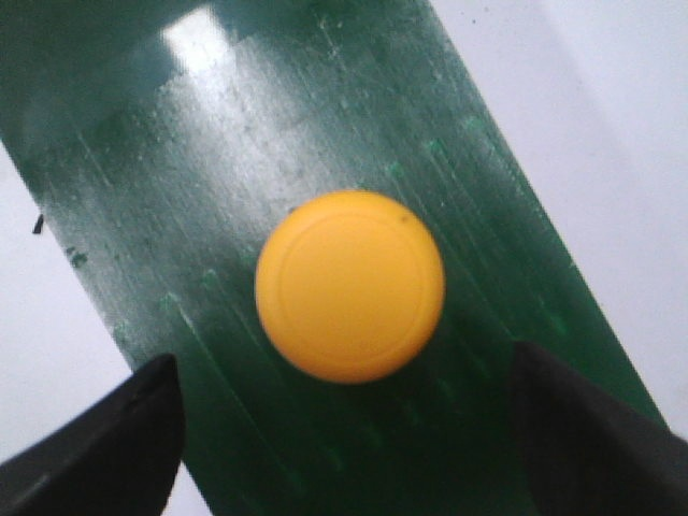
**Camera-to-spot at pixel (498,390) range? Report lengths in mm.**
Looks like 181mm.

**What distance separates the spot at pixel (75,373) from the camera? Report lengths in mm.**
Close to 244mm.

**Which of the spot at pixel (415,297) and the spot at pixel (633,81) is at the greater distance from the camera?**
the spot at pixel (633,81)

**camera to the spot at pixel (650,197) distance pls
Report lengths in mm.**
259mm or so.

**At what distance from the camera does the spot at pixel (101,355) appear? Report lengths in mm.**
Looks like 245mm.

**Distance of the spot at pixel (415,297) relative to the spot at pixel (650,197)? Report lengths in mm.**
204mm

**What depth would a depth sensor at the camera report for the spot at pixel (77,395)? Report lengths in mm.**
244mm, roughly.

